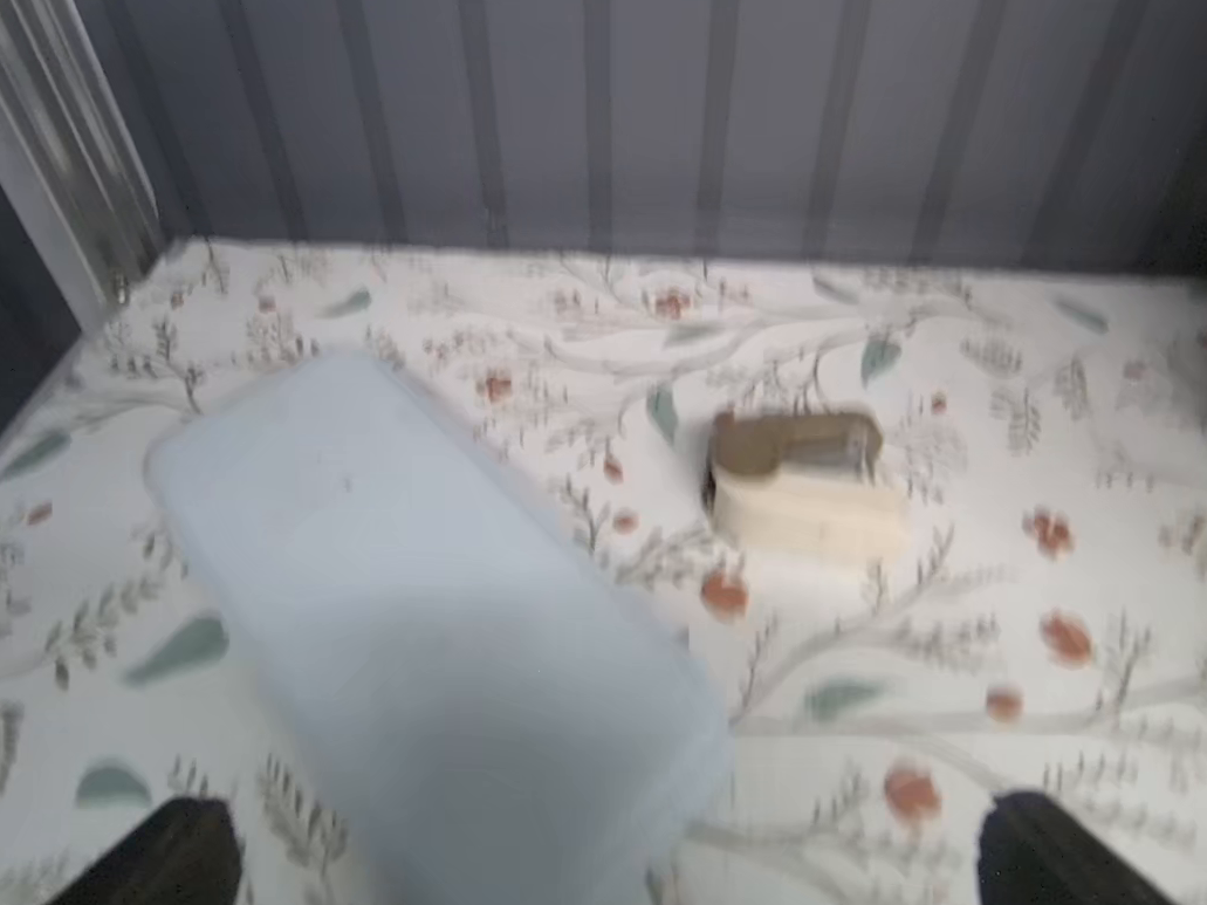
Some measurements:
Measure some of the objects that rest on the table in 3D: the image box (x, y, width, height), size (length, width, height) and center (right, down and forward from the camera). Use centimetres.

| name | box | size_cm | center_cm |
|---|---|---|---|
| small beige stapler | [706, 411, 201, 151] | [6.1, 4.3, 2.5] | [6.6, 1.3, 27.1] |

